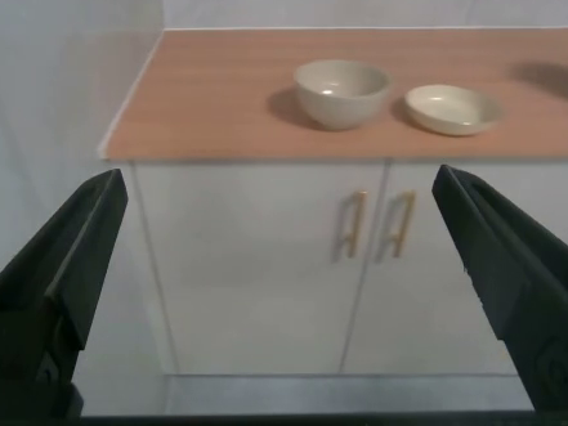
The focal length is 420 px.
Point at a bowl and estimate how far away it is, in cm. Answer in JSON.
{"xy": [343, 86], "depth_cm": 68.1}
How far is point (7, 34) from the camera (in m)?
0.38
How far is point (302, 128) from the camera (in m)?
0.62
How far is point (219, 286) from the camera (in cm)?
80.2
